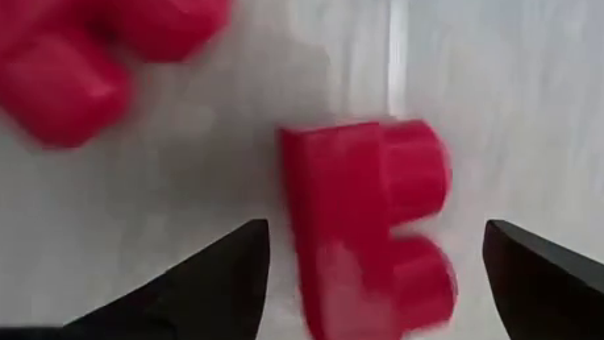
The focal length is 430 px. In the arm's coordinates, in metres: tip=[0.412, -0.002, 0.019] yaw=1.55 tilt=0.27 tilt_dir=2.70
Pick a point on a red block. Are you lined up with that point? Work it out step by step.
Red block: at (370, 247)
Going straight down, the gripper lands at: (377, 248)
Gap right in the image ≈ -0.003 m
Gap up in the image ≈ 0.003 m
Image right, in the arm's axes = (cos(yaw), sin(yaw)) = (cos(1.55), sin(1.55)) = (0.021, 1.000)
Image up, in the arm's axes = (-sin(yaw), cos(yaw)) = (-1.000, 0.021)
Move = gap right · image right + gap up · image up = -0.003 · (0.021, 1.000) + 0.003 · (-1.000, 0.021) = (-0.003, -0.003) m
New position = tip + move = (0.412, -0.002) + (-0.003, -0.003) = (0.409, -0.005) m
Distance to move = √((-0.003)² + (-0.003)²) = 0.004 m
Lined up (within 0.02 m)? 0.004 < 0.02, so yes
